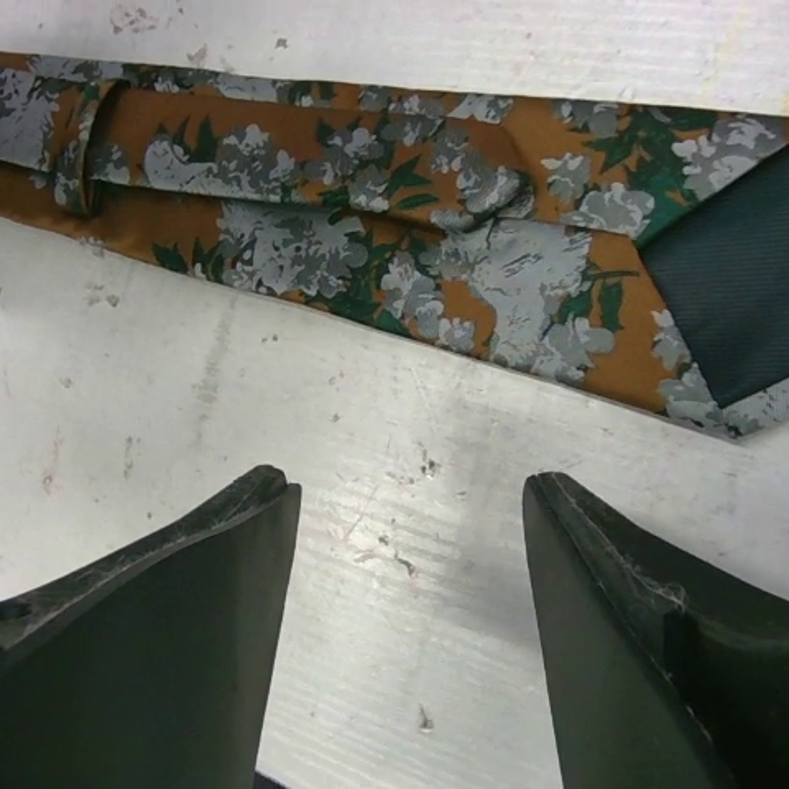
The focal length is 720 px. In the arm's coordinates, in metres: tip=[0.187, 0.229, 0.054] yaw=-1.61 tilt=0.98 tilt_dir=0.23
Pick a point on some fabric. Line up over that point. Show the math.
Fabric: pixel (462, 217)
Going straight down, the gripper lands at: (478, 470)
Gap right in the picture ~ -0.002 m
Gap up in the picture ~ 0.069 m
Picture right, in the arm's axes = (cos(yaw), sin(yaw)) = (cos(-1.61), sin(-1.61)) = (-0.039, -0.999)
Picture up, in the arm's axes = (-sin(yaw), cos(yaw)) = (0.999, -0.039)
Move = gap right * picture right + gap up * picture up = -0.002 * (-0.039, -0.999) + 0.069 * (0.999, -0.039) = (0.069, -0.001) m
New position = tip + move = (0.187, 0.229) + (0.069, -0.001) = (0.256, 0.228) m
Length of the move = sqrt(0.069**2 + (-0.001)**2) = 0.069 m
Already lined up (within 0.02 m)? 0.069 >= 0.02, so no
